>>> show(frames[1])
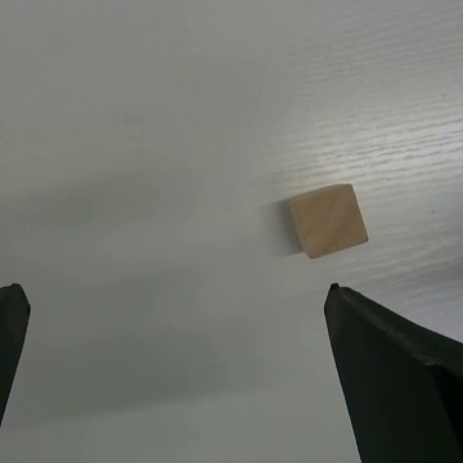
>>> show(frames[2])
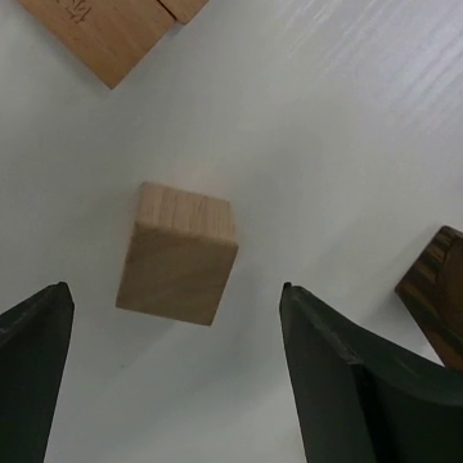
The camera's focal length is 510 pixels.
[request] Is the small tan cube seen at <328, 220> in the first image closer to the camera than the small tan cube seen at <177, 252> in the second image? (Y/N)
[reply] N
